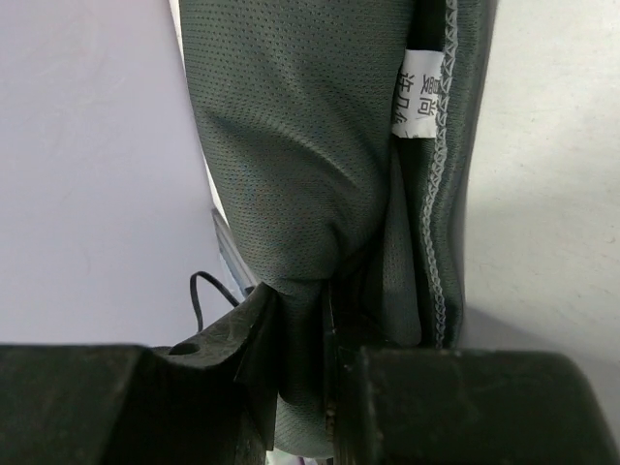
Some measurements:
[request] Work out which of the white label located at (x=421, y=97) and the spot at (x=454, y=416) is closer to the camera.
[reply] the spot at (x=454, y=416)
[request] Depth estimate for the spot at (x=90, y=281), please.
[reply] 54.6 cm
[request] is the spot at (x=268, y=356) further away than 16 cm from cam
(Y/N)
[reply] N
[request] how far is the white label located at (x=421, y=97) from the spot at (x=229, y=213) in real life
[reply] 6.3 cm
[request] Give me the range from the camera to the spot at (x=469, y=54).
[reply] 7.8 cm
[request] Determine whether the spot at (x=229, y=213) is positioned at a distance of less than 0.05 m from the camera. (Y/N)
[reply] N
